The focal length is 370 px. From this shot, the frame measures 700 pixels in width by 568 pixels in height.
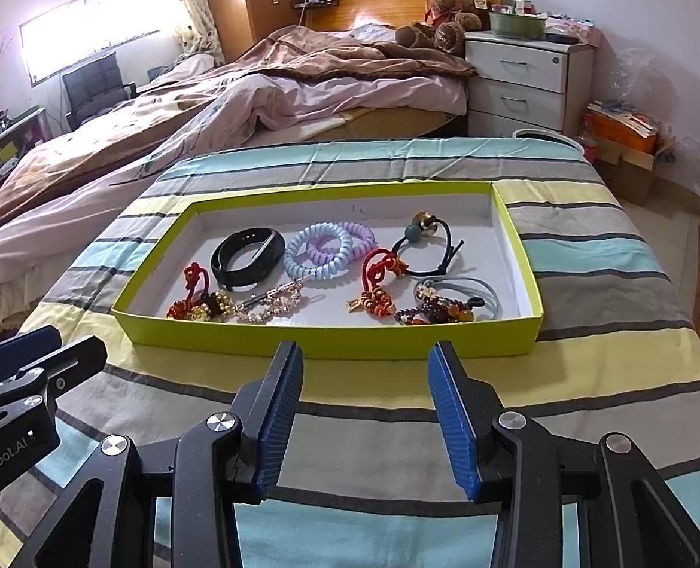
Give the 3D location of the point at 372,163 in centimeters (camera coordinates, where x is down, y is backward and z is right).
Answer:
(-13.8, -40.6, 2.5)

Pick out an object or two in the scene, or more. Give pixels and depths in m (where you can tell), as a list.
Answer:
- black band (245, 256)
- lime-green shallow box (329, 341): 0.200 m

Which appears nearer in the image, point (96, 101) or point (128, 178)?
point (128, 178)

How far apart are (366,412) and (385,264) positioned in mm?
101

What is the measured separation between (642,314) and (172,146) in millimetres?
830

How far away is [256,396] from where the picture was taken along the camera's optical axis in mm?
92

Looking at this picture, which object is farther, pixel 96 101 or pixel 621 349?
pixel 96 101

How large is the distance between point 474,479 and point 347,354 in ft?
0.464

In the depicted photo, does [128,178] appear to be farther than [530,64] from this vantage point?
No

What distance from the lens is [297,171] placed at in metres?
0.415

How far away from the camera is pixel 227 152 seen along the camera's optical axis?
19.15 inches

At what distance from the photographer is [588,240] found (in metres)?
0.259

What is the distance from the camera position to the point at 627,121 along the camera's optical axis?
0.977 m

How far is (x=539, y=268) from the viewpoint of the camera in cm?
24.3

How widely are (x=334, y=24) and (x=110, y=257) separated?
228.0 centimetres

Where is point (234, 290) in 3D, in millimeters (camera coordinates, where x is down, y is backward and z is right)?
(5, -268, -87)

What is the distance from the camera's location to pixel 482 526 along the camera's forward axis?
13.1cm

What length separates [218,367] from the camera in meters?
0.220
